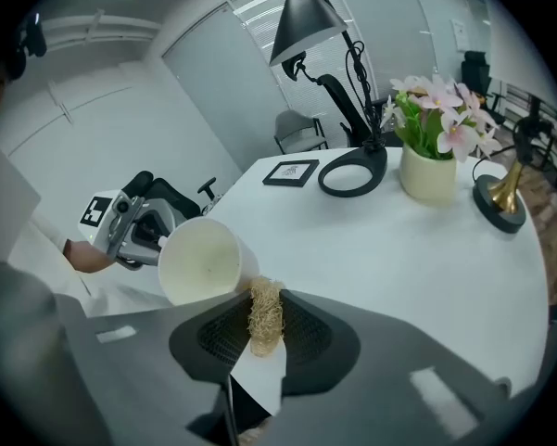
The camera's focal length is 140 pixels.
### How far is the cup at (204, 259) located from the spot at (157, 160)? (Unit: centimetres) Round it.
Going straight from the cup at (204, 259) to the spot at (157, 160) covers 174 cm.

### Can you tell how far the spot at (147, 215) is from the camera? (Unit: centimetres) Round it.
The distance from the camera to the spot at (147, 215) comes out to 15 cm.

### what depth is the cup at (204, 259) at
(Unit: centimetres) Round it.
The range from the camera to the cup at (204, 259) is 13 cm.

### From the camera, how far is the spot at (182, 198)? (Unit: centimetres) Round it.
The estimated depth of the spot at (182, 198) from the camera is 119 cm.

